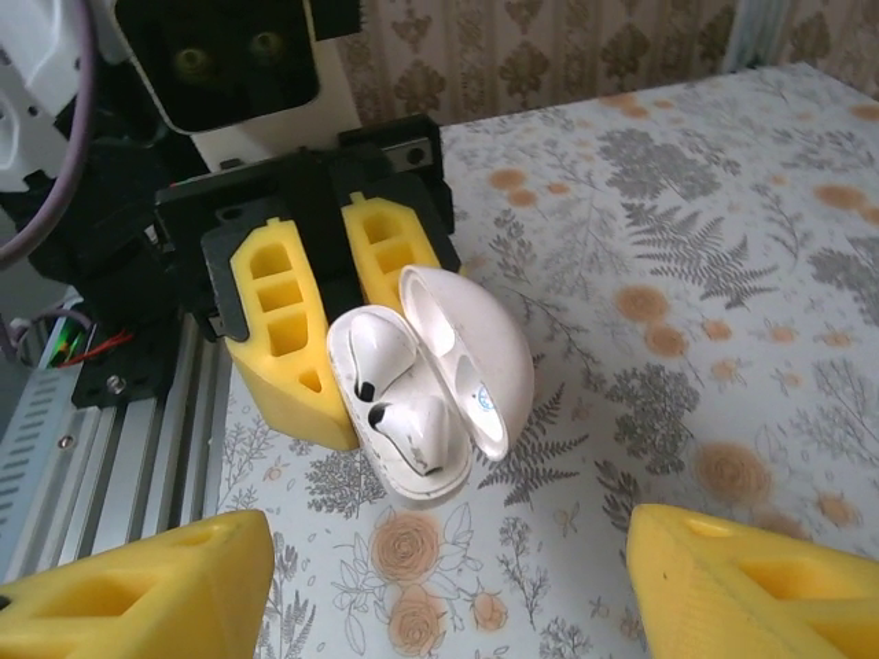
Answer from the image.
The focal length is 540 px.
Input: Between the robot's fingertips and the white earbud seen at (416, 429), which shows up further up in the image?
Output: The white earbud seen at (416, 429)
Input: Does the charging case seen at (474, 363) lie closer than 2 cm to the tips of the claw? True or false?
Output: False
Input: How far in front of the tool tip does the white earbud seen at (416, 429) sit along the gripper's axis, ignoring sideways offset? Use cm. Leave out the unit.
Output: 2.1
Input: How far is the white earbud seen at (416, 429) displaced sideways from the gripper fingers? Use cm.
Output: left: 0.6
